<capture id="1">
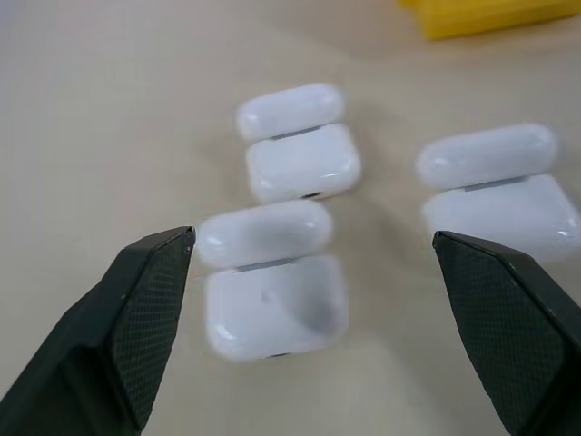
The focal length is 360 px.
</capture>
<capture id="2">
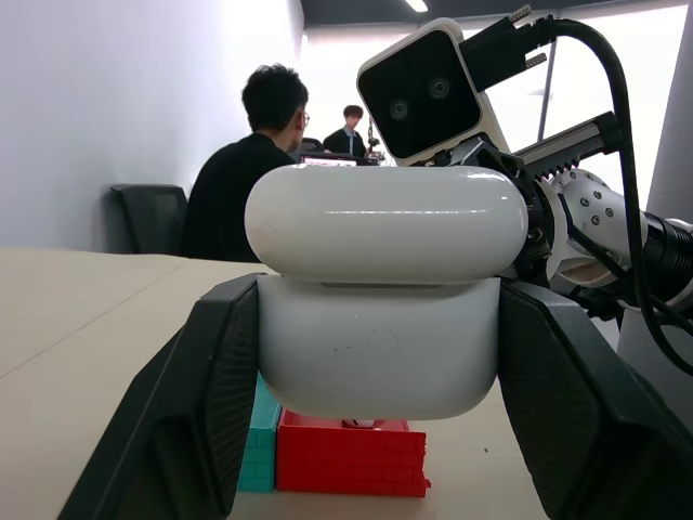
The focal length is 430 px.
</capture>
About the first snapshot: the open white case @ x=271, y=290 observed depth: 126 mm.
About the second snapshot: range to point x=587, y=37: 150 mm.
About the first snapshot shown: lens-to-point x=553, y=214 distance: 117 mm.
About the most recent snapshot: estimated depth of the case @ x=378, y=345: 83 mm.
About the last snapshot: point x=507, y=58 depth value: 166 mm.
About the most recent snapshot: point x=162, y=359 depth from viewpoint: 68 mm.
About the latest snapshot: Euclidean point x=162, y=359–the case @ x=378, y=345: 39 mm.
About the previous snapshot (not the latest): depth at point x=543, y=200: 121 mm.
